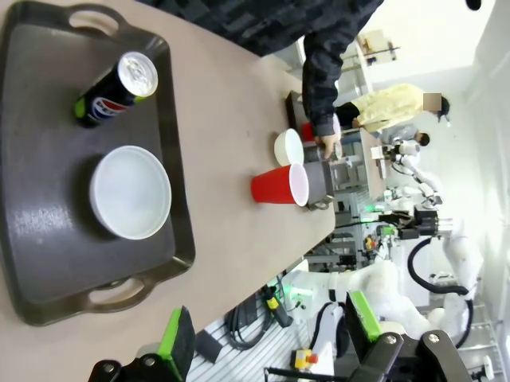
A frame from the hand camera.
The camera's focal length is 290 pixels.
1. What's the red cup at pixel (284, 185)'s width? Measure in m.
That'd be about 0.078 m.
2. Do you think the red cup at pixel (284, 185) or the can at pixel (130, 81) is closer to the camera?
The can sits closer.
3. How far does the red cup at pixel (284, 185) extend at its longest? Measure in m.
0.134 m.
